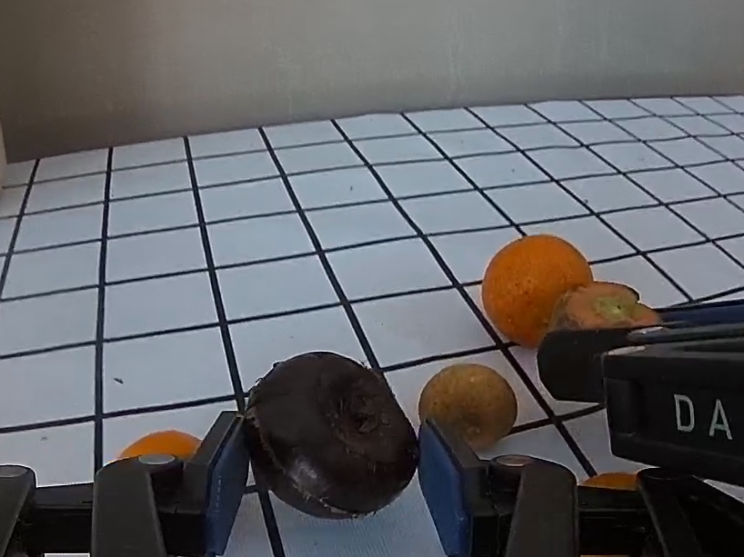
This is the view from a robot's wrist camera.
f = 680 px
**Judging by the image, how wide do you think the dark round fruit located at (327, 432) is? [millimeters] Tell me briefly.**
roughly 35 millimetres

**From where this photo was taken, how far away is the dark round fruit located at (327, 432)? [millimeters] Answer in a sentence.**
The dark round fruit located at (327, 432) sits about 140 millimetres away.

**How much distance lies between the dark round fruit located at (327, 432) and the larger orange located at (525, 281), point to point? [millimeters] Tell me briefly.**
Somewhere around 109 millimetres.

